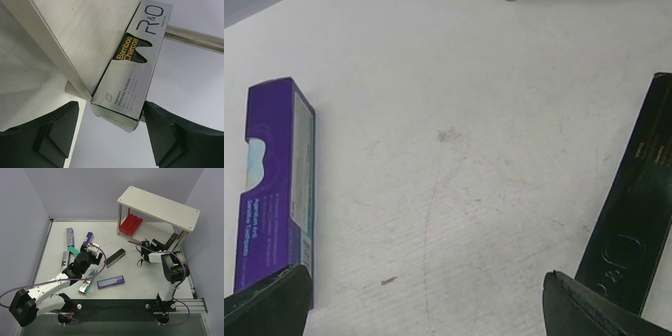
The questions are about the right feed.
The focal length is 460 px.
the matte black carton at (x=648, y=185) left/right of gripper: right
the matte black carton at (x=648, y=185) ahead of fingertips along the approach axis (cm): 11.6
